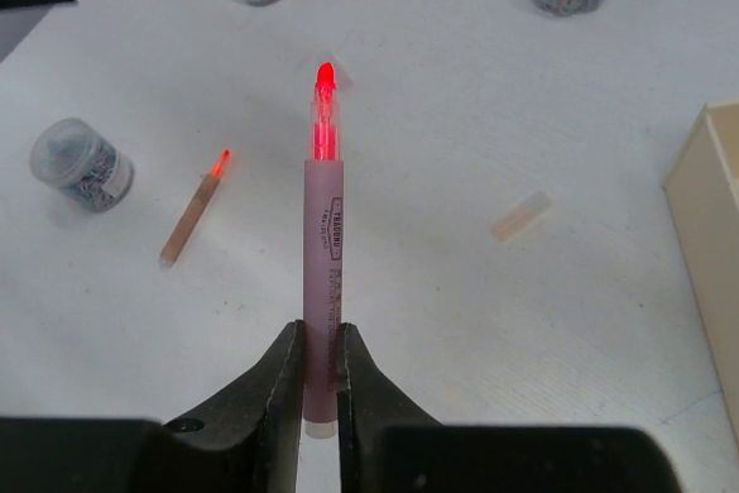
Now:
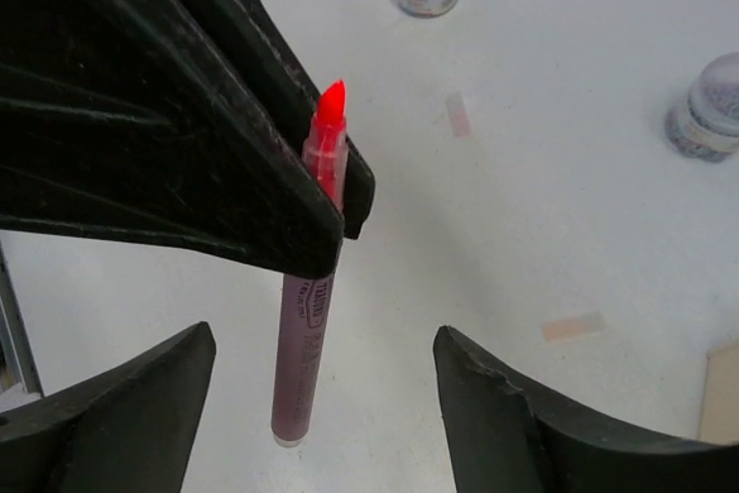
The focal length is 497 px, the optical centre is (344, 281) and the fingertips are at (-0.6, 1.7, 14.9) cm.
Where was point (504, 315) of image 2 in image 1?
[451, 234]
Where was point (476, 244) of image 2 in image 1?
[398, 180]
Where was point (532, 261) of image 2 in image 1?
[457, 172]
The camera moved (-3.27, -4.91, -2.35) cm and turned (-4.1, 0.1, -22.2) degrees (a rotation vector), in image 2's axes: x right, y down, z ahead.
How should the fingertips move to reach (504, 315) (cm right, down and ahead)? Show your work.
In image 1: (451, 234)
Lens distortion: small
Corrected for the turn = (451, 234) rotated by (4.1, -0.1, 22.2) degrees = (467, 243)
Shift in y = 243 - 315 = -72 px
Pixels from centre = 243 - 281 = -38 px
Depth = (focal length × move down - pixels from centre × move ahead) / shift = (497 × (-4.91) - (-38) × (-2.35)) / (-72) = (-2440.27 - 89.3) / (-72) = -2529.57 / (-72) = 35.1 cm
Right of the camera = (x - centre x) × depth / focal length = (504 - 344) × 35.1 / 497 = 11.3 cm
Down from the camera = (y - centre y) × depth / focal length = (315 - 281) × 35.1 / 497 = 2.4 cm
From the fingertips = (right, down, depth) - fingertips = (11.3, 2.4, 35.1) - (-0.6, 1.7, 14.9) = (11.9, 0.7, 20.2) cm
Between the fingers? no
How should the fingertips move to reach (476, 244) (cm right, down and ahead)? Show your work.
In image 1: (398, 180)
Lens distortion: small
Corrected for the turn = (398, 180) rotated by (4.1, -0.1, 22.2) degrees = (440, 172)
Shift in y = 172 - 244 = -72 px
Pixels from centre = 172 - 281 = -109 px
Depth = (focal length × move down - pixels from centre × move ahead) / shift = (497 × (-4.91) - (-109) × (-2.35)) / (-72) = (-2440.27 - 256.15) / (-72) = -2696.42 / (-72) = 37.5 cm
Right of the camera = (x - centre x) × depth / focal length = (476 - 344) × 37.5 / 497 = 10.0 cm
Down from the camera = (y - centre y) × depth / focal length = (244 - 281) × 37.5 / 497 = -2.8 cm
From the fingertips = (right, down, depth) - fingertips = (10.0, -2.8, 37.5) - (-0.6, 1.7, 14.9) = (10.6, -4.5, 22.6) cm
Between the fingers? no
